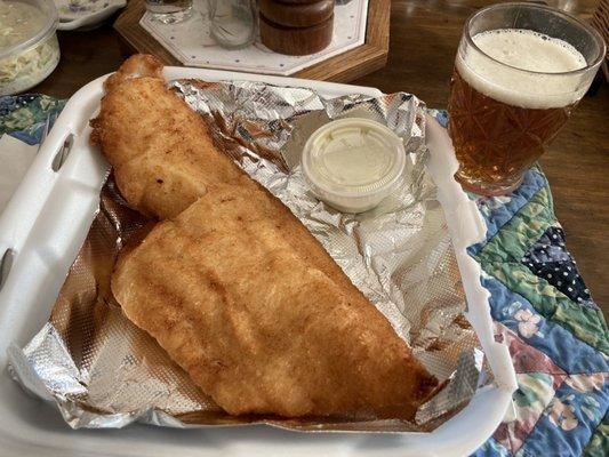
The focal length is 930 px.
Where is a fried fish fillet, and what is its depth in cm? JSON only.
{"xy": [240, 275], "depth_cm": 46.0}
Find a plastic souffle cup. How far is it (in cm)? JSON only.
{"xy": [353, 163], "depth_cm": 53.0}
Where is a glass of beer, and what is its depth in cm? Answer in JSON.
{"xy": [517, 88], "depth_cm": 51.3}
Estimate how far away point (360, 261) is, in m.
0.51
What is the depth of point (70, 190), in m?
0.50
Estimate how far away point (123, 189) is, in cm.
50.9
